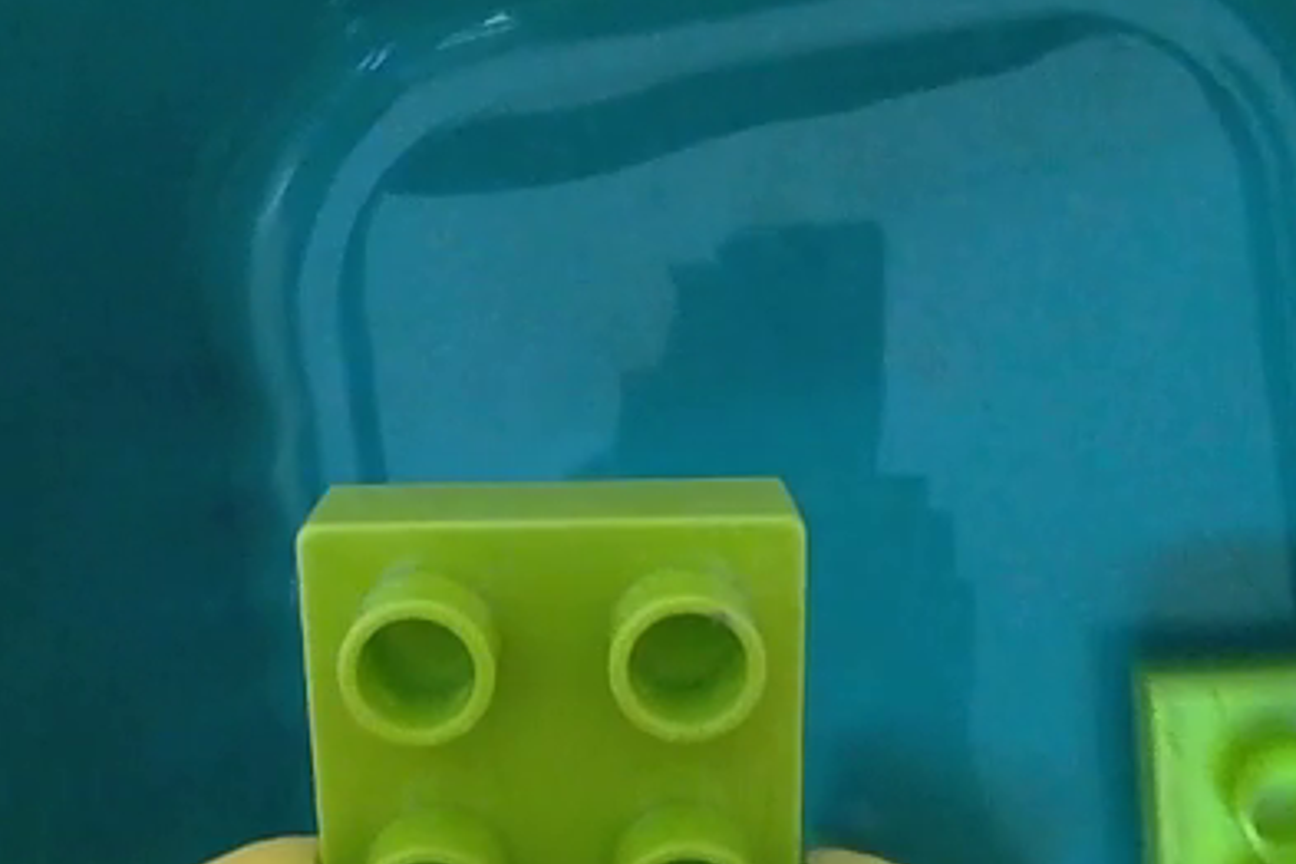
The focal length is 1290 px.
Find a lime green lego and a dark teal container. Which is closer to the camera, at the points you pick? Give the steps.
Lime green lego: pixel (552, 806), depth ≈ 8.0 cm
Dark teal container: pixel (41, 245), depth ≈ 12.6 cm
Depths: 8.0 < 12.6
Answer: lime green lego
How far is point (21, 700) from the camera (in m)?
0.122
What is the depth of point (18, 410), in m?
0.124
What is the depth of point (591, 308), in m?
0.165
